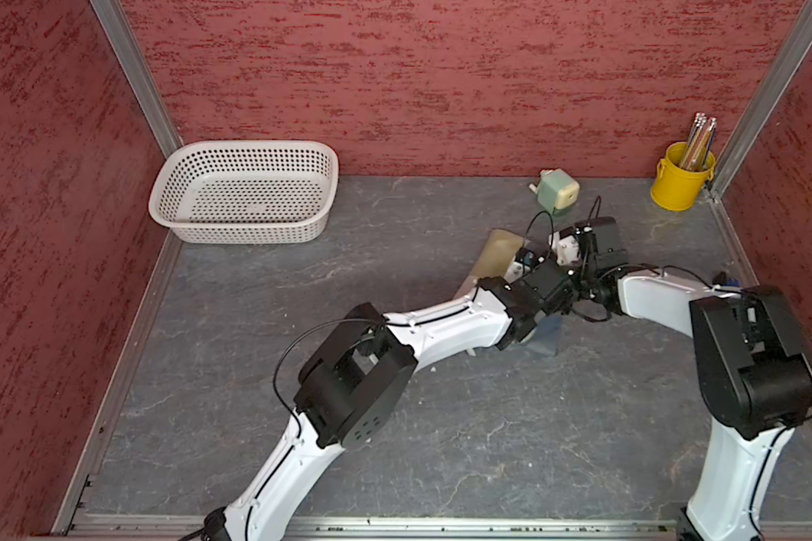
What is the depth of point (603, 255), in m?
0.815
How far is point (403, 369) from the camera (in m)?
0.543
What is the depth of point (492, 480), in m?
0.837
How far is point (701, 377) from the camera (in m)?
0.574
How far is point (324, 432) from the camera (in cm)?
57.0
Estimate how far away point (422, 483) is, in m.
0.834
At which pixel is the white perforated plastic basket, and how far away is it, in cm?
(273, 189), 121.1 cm
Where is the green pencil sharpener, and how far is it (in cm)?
(556, 191), 112.6 cm
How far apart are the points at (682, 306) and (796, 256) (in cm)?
55.8
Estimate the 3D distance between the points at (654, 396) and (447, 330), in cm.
49.9
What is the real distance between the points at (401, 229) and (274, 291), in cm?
28.3
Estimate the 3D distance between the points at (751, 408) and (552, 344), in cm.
46.4
